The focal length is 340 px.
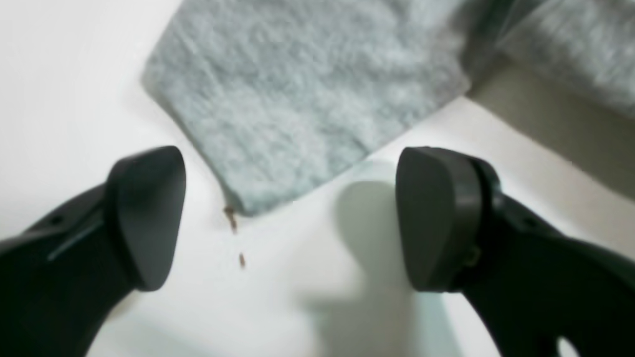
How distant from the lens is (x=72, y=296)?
0.208ft

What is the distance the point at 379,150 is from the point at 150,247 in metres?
0.085

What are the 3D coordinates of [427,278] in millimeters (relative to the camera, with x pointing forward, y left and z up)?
(83, -27, -24)

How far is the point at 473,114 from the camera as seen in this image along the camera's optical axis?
0.437 feet

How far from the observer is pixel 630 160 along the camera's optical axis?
0.409 ft

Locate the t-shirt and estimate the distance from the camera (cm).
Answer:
(305,80), 12.9 cm

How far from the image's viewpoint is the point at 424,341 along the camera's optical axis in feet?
0.351

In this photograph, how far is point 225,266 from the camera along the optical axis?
0.115 metres

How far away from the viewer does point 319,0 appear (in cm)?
13.1

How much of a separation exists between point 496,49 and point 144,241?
141mm

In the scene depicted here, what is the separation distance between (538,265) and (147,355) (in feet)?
0.369

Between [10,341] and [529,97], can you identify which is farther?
[529,97]

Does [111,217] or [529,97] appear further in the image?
[529,97]

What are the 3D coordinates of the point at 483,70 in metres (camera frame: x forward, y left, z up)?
(0.136, -0.064, 0.042)

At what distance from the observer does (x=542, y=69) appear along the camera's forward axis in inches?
4.74

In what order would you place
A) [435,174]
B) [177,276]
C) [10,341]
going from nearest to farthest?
1. [10,341]
2. [435,174]
3. [177,276]

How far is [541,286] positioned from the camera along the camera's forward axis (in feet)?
0.212

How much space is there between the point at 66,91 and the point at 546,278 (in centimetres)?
17.6
